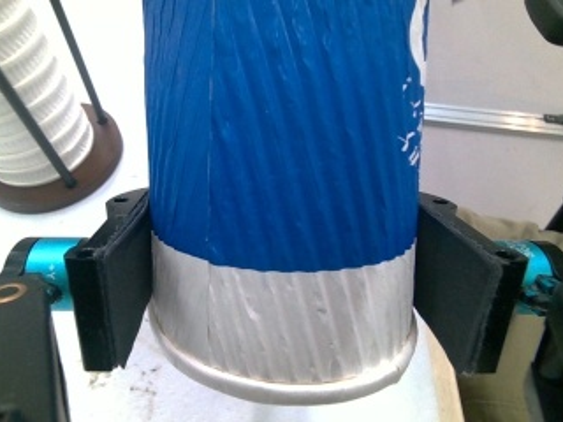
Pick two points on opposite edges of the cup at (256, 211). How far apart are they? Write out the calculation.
True size: about 5.6 cm
Edge pixels: (152, 213), (417, 208)
Size in pixels = sqrt((417 - 152)^2 + (213 - 208)^2) = 265 px
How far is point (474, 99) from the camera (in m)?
1.045
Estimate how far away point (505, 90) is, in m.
1.059
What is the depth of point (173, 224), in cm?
7.7
